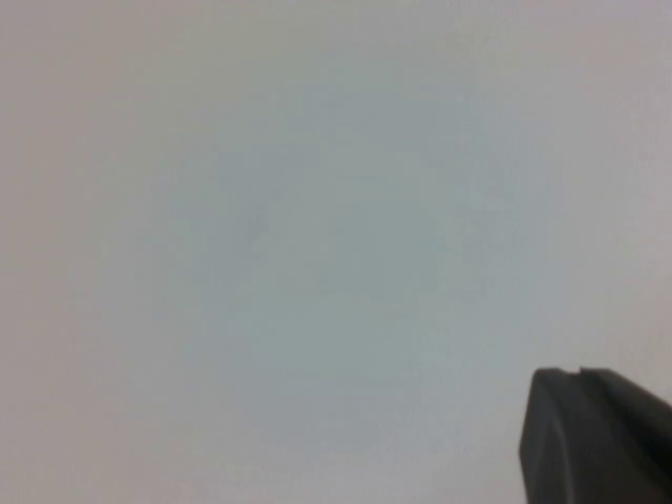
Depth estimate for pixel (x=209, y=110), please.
~32.5 centimeters
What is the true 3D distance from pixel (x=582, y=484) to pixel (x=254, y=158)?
~26.9 centimeters
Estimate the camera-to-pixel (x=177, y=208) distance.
~32.8 centimeters
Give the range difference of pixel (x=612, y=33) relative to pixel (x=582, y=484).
~23.9 centimeters
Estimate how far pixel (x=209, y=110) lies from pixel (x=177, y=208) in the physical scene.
~5.2 centimeters
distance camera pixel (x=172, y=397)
~33.5 centimeters
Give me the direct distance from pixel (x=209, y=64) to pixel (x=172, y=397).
~17.2 centimeters
